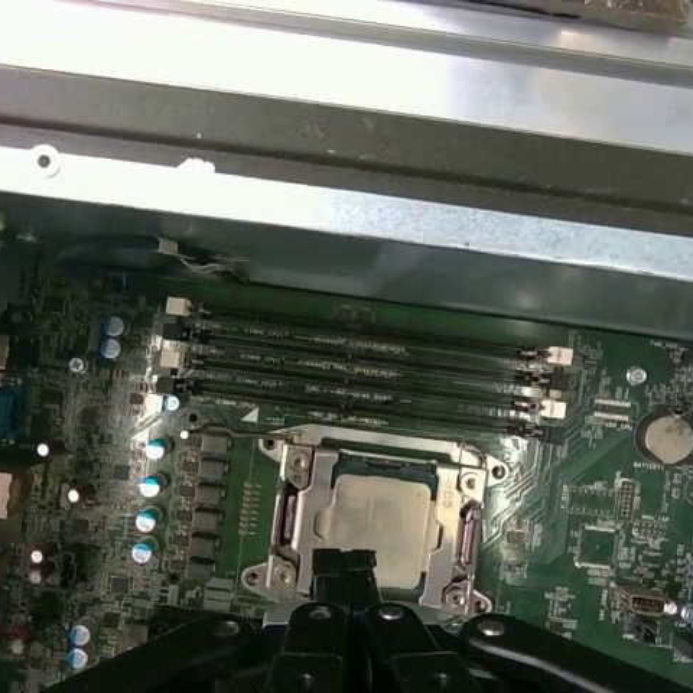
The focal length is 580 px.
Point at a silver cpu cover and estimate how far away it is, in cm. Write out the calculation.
Pixel: (409, 508)
Edges: (276, 510), (479, 535)
Apparent size = √((479 - 276)² + (535 - 510)²) = 205 px
Real size ≈ 8.2 cm
Depth = focal length × real size / apparent size = 580 × 8.2 / 205 = 23.2 cm
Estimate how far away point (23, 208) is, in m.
0.154
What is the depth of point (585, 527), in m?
0.234
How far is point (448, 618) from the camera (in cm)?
22.7
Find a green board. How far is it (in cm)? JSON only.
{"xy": [588, 516], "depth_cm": 23.4}
